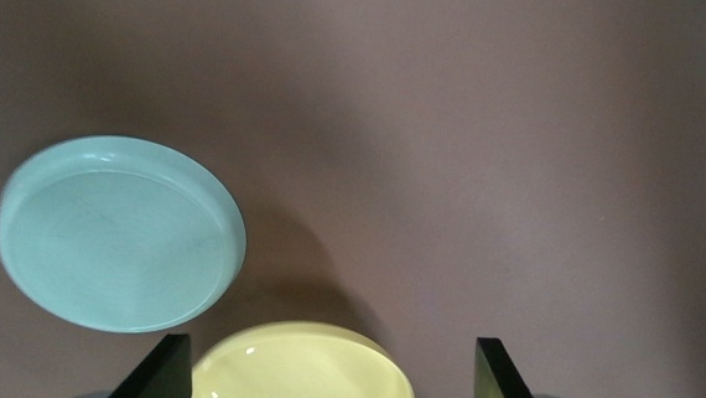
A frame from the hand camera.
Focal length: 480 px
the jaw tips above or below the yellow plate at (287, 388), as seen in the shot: above
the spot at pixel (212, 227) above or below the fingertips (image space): above
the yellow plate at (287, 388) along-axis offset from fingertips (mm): 218
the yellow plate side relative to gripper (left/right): left
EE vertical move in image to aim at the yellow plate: down
